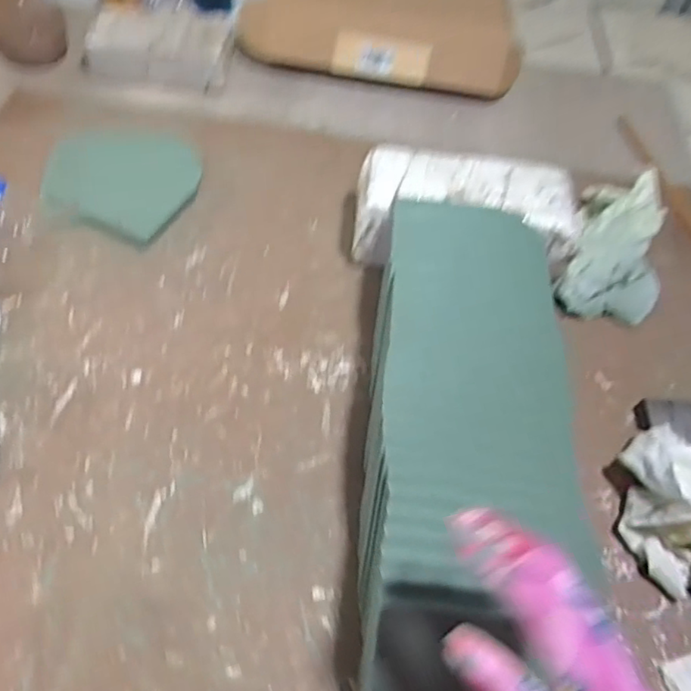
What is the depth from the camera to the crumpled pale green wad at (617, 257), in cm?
72.0
